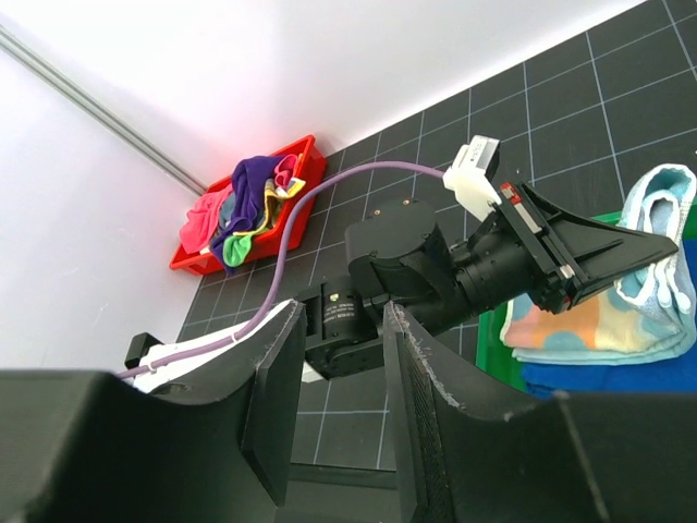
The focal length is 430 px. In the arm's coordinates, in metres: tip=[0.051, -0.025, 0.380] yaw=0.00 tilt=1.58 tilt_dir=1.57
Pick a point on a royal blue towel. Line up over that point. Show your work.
Royal blue towel: pixel (610, 376)
Spot straight below the gripper: (608, 499)
Error right in the image ≈ 0.042 m
Error up in the image ≈ 0.093 m
Image right, in the arm's axes = (cos(yaw), sin(yaw)) = (cos(0.00), sin(0.00)) = (1.000, 0.000)
Image up, in the arm's axes = (-sin(yaw), cos(yaw)) = (0.000, 1.000)
Move = error right × image right + error up × image up = 0.042 × (1.000, 0.000) + 0.093 × (0.000, 1.000) = (0.042, 0.093) m
New position = tip + move = (0.051, -0.025) + (0.042, 0.093) = (0.093, 0.068) m
Distance to move = √(0.042² + 0.093²) = 0.102 m
Lined up to begin with (within 0.02 m)? 0.102 ≥ 0.02, so no
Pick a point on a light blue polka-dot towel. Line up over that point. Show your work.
Light blue polka-dot towel: pixel (610, 320)
Spot straight below the gripper: (608, 499)
Error right in the image ≈ 0.062 m
Error up in the image ≈ 0.135 m
Image right, in the arm's axes = (cos(yaw), sin(yaw)) = (cos(0.00), sin(0.00)) = (1.000, 0.000)
Image up, in the arm's axes = (-sin(yaw), cos(yaw)) = (0.000, 1.000)
Move = error right × image right + error up × image up = 0.062 × (1.000, 0.000) + 0.135 × (0.000, 1.000) = (0.062, 0.135) m
New position = tip + move = (0.051, -0.025) + (0.062, 0.135) = (0.113, 0.110) m
Distance to move = √(0.062² + 0.135²) = 0.149 m
Lined up to begin with (within 0.02 m)? 0.149 ≥ 0.02, so no
